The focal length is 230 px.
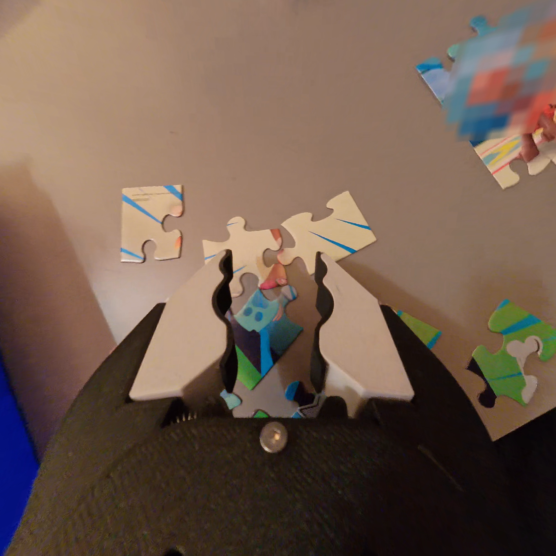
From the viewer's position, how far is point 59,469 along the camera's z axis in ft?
0.159

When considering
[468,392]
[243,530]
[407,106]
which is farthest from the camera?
[407,106]

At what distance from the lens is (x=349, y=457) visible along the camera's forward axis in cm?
4.7

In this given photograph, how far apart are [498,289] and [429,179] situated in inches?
3.74

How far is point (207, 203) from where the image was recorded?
0.182 meters

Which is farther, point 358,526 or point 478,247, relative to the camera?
point 478,247

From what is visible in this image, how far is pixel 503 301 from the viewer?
167 millimetres

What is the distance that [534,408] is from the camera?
15.8cm

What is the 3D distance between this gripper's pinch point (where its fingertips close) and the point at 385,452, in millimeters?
118

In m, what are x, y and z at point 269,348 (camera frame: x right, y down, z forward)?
(-0.006, 0.050, 0.167)

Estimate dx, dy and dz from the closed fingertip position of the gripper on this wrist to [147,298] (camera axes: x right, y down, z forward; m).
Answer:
(-0.097, 0.030, 0.021)

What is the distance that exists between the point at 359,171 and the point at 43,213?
0.249 metres

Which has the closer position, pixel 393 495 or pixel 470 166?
pixel 393 495

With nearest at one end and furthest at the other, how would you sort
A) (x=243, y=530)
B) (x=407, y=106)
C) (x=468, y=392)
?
(x=243, y=530)
(x=468, y=392)
(x=407, y=106)

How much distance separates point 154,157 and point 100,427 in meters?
0.194

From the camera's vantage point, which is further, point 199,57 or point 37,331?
point 199,57

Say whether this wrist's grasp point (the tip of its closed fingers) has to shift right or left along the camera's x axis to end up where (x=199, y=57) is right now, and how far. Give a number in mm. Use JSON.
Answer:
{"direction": "left", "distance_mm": 66}

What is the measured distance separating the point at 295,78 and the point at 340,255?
0.496 feet

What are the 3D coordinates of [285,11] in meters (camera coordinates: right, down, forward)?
(0.006, -0.226, 0.198)

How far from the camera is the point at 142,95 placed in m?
0.193

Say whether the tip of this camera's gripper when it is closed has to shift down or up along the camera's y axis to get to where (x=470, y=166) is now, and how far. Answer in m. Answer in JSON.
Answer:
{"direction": "up", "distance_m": 0.071}

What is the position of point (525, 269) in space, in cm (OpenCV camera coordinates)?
(17.9, -0.6, 16.9)

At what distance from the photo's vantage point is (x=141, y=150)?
0.614ft

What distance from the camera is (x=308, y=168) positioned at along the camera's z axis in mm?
182

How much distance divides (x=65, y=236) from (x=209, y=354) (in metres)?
0.188

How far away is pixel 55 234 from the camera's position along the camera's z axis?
18.1 centimetres

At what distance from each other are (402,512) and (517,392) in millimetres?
189
